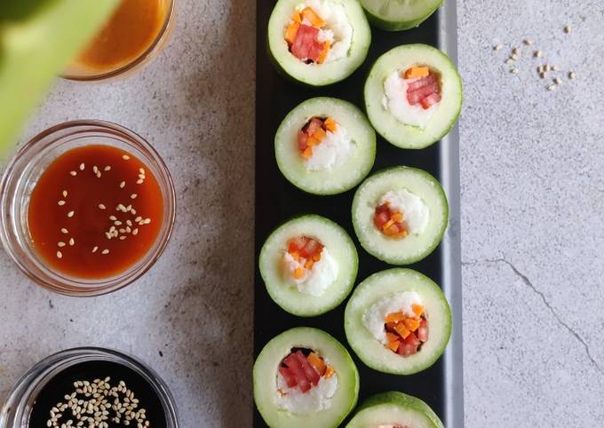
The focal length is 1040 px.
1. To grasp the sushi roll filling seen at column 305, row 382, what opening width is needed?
2.3 centimeters
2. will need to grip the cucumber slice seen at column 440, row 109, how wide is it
4.1 centimeters
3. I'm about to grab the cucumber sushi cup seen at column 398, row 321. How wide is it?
4.2 centimeters
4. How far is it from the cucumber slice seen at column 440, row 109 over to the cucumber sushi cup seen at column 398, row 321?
8.5 centimeters
